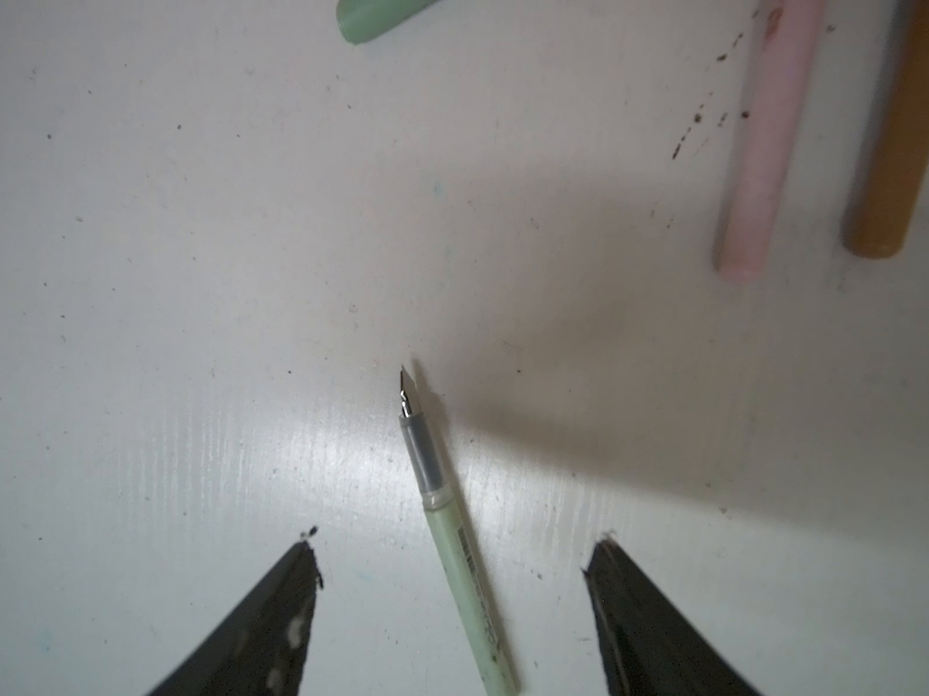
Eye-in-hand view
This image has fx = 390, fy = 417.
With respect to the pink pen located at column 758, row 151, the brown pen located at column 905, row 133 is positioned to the right in the frame.
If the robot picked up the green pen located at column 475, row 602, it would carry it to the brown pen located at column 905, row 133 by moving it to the right in the frame.
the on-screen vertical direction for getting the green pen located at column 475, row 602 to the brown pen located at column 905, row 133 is up
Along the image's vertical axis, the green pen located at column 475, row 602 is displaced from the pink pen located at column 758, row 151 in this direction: down.
